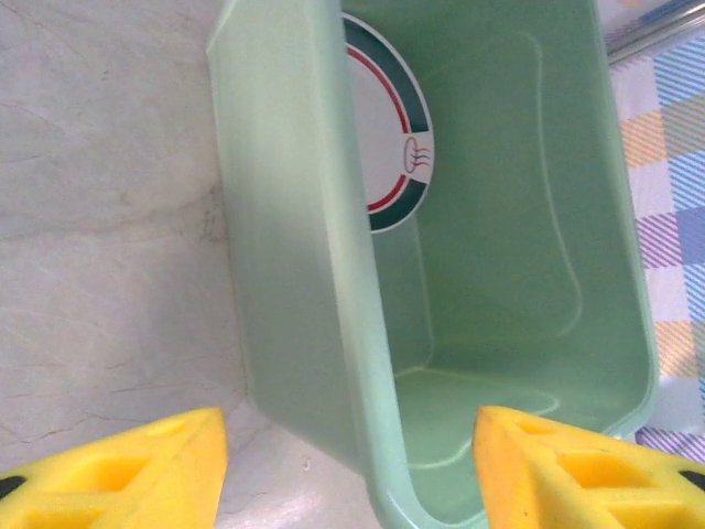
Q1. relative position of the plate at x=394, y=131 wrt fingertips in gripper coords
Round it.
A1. Right 0.04 m, up 0.01 m and forward 0.33 m.

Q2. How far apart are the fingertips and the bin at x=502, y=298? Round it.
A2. 0.32 m.

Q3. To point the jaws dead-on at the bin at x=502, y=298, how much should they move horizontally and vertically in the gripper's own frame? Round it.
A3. Right 0.14 m and down 0.12 m.

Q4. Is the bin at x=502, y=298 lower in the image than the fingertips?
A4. No.

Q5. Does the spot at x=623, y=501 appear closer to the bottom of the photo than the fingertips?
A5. Yes.

